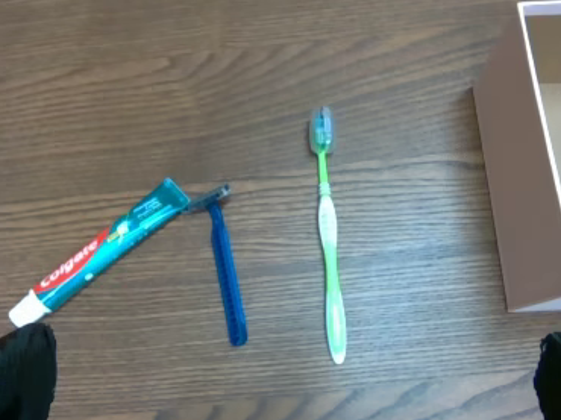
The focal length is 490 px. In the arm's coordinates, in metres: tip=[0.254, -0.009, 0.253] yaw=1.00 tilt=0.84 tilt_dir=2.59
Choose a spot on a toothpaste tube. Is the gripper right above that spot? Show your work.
Toothpaste tube: pixel (164, 203)
Where the gripper would land: (306, 364)
Gap right in the picture ≈ -0.109 m
Gap up in the picture ≈ 0.114 m
Picture right, in the arm's axes = (cos(yaw), sin(yaw)) = (cos(1.00), sin(1.00)) = (0.540, 0.841)
Picture up, in the arm's axes = (-sin(yaw), cos(yaw)) = (-0.841, 0.540)
Move = gap right · picture right + gap up · picture up = -0.109 · (0.540, 0.841) + 0.114 · (-0.841, 0.540) = (-0.155, -0.030) m
Goal = tip + move = (0.254, -0.009) + (-0.155, -0.030) = (0.099, -0.039) m
Length of the move = √((-0.155)² + (-0.030)²) = 0.158 m
Lined up (within 0.02 m)? 0.158 ≥ 0.02, so no
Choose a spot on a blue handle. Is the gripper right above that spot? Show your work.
Blue handle: pixel (222, 234)
Where the gripper would land: (306, 364)
Gap right in the picture ≈ -0.063 m
Gap up in the picture ≈ 0.090 m
Picture right, in the arm's axes = (cos(yaw), sin(yaw)) = (cos(1.00), sin(1.00)) = (0.540, 0.841)
Picture up, in the arm's axes = (-sin(yaw), cos(yaw)) = (-0.841, 0.540)
Move = gap right · picture right + gap up · picture up = -0.063 · (0.540, 0.841) + 0.090 · (-0.841, 0.540) = (-0.110, -0.004) m
Goal = tip + move = (0.254, -0.009) + (-0.110, -0.004) = (0.144, -0.013) m
Length of the move = √((-0.110)² + (-0.004)²) = 0.110 m
Lined up (within 0.02 m)? 0.110 ≥ 0.02, so no
